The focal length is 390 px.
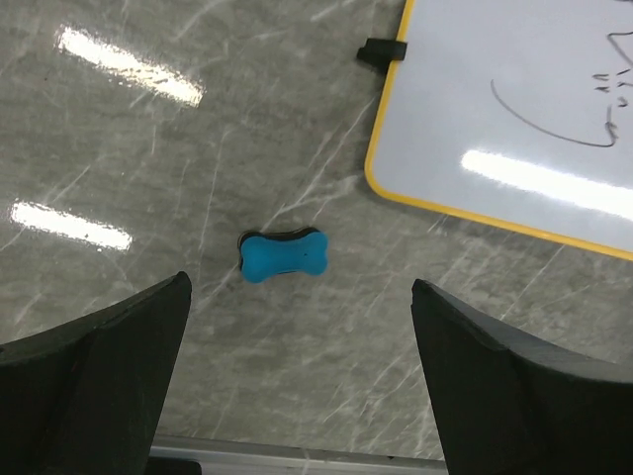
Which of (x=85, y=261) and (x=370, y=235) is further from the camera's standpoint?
(x=370, y=235)

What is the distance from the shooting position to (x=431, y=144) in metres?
0.290

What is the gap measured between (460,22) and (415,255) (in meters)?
0.201

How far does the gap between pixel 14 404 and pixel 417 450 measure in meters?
0.476

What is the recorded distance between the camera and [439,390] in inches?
4.53

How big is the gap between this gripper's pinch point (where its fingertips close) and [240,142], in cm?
18.2

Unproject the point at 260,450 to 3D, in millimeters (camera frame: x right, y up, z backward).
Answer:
(-53, -204, -373)

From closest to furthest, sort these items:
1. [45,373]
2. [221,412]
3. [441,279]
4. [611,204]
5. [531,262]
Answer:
[45,373] → [611,204] → [221,412] → [441,279] → [531,262]

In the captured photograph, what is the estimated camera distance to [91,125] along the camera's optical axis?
0.261 metres

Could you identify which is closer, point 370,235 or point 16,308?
point 16,308

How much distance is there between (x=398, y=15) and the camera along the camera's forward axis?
0.315m

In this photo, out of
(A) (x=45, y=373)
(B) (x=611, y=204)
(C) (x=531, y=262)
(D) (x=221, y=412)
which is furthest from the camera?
(C) (x=531, y=262)

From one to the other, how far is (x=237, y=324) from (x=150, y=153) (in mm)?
154

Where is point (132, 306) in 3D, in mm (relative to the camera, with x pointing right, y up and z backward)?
(-52, -19, -108)

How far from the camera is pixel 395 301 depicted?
385 mm

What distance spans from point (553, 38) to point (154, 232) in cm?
31.7

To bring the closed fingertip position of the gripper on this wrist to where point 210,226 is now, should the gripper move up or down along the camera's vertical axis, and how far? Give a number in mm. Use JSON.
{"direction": "up", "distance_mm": 29}

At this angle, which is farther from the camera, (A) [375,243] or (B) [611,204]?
(A) [375,243]

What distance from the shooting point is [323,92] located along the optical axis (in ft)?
1.017

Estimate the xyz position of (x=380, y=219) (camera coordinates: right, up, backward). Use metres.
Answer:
(0.060, 0.019, -0.356)

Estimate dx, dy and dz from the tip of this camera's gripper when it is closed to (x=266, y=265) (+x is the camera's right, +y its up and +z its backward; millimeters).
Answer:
(-32, -2, -156)

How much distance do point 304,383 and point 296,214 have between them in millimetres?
166

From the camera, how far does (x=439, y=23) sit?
0.282 metres

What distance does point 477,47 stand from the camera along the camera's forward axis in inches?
10.91

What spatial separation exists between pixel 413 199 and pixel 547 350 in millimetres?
224

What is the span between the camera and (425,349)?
13.0cm

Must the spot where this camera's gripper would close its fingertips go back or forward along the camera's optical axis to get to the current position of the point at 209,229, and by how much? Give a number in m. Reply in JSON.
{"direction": "forward", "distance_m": 0.156}
